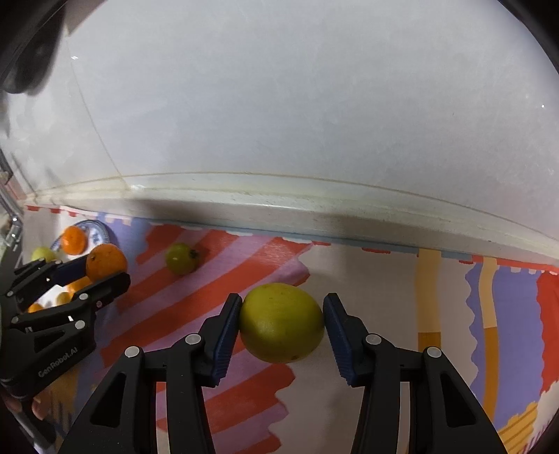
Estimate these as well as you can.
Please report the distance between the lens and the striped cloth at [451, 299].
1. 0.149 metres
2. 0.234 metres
1
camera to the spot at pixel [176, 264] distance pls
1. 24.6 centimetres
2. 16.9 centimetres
2
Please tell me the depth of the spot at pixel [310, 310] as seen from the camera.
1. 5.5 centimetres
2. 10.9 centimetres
2
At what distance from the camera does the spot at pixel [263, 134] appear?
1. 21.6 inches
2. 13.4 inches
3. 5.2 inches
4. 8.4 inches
3
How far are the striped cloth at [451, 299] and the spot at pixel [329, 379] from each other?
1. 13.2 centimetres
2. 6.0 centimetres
1
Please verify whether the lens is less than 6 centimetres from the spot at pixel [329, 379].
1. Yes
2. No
2
